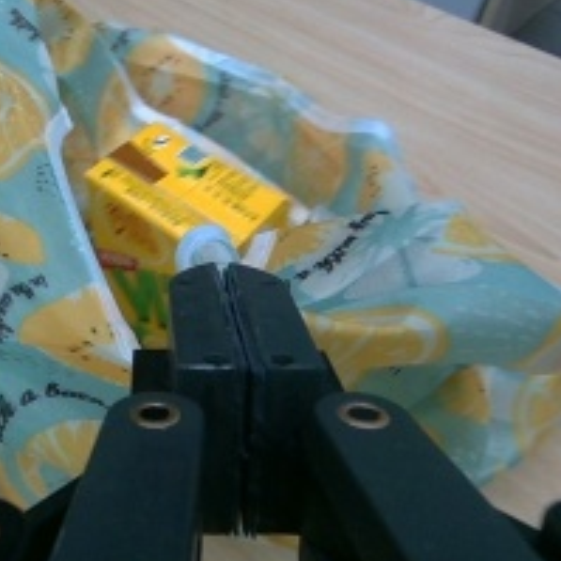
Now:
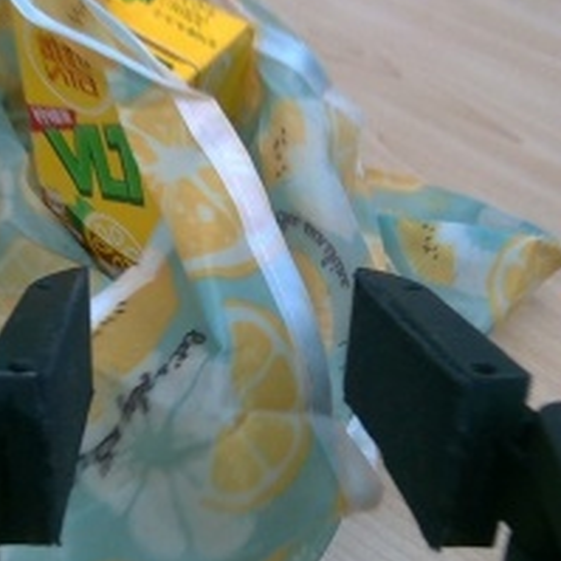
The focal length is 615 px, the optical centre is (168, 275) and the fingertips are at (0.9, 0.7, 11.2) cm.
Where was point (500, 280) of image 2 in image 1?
[525, 407]
